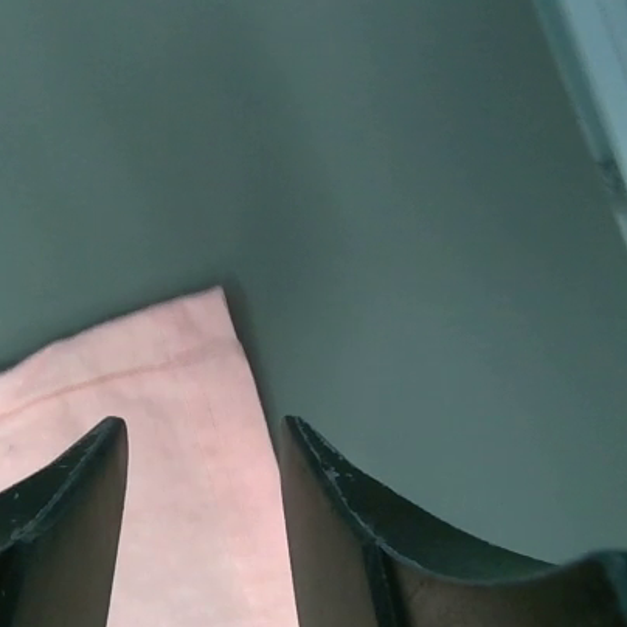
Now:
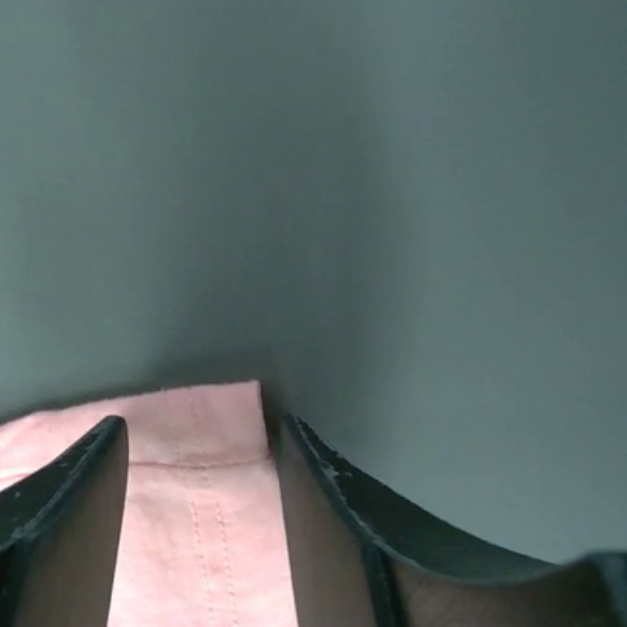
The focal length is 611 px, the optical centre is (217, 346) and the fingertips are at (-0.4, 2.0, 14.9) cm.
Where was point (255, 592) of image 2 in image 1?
[245, 466]
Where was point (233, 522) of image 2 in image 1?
[219, 406]
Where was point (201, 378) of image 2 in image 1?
[177, 291]
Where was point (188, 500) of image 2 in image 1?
[181, 395]
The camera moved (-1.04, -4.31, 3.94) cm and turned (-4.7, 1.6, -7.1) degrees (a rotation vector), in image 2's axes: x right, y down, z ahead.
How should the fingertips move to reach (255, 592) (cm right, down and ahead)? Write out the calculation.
In image 1: (245, 466)
Lens distortion: small
Without the rotation = (245, 466) rotated by (4.7, -1.6, 7.1) degrees = (216, 416)
Disparity in y = 416 − 592 = -176 px
Pixels from centre = 416 − 346 = 70 px
Depth = (focal length × move down − pixels from centre × move ahead) ÷ disparity = (611 × (-4.31) − 70 × 3.94) ÷ (-176) = (-2633.41 − 275.8) ÷ (-176) = -2909.21 ÷ (-176) = 16.5 cm
Right of the camera = (x − centre x) × depth ÷ focal length = (255 − 217) × 16.5 ÷ 611 = 1.0 cm
Down from the camera = (y − centre y) × depth ÷ focal length = (592 − 346) × 16.5 ÷ 611 = 6.6 cm
From the fingertips = (right, down, depth) − fingertips = (1.0, 6.6, 16.5) − (-0.4, 2.0, 14.9) = (1.4, 4.6, 1.6) cm
If I closed now, would that point be between the fingertips? no
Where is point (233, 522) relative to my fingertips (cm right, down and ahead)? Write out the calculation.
In image 1: (219, 406)
Lens distortion: small
Without the rotation = (219, 406) rotated by (4.7, -1.6, 7.1) degrees = (198, 355)
Disparity in y = 355 − 522 = -167 px
Pixels from centre = 355 − 346 = 9 px
Depth = (focal length × move down − pixels from centre × move ahead) ÷ disparity = (611 × (-4.31) − 9 × 3.94) ÷ (-167) = (-2633.41 − 35.46) ÷ (-167) = -2668.87 ÷ (-167) = 16.0 cm
Right of the camera = (x − centre x) × depth ÷ focal length = (233 − 217) × 16.0 ÷ 611 = 0.4 cm
Down from the camera = (y − centre y) × depth ÷ focal length = (522 − 346) × 16.0 ÷ 611 = 4.6 cm
From the fingertips = (right, down, depth) − fingertips = (0.4, 4.6, 16.0) − (-0.4, 2.0, 14.9) = (0.8, 2.6, 1.1) cm
If I closed now, would that point be between the fingertips? no
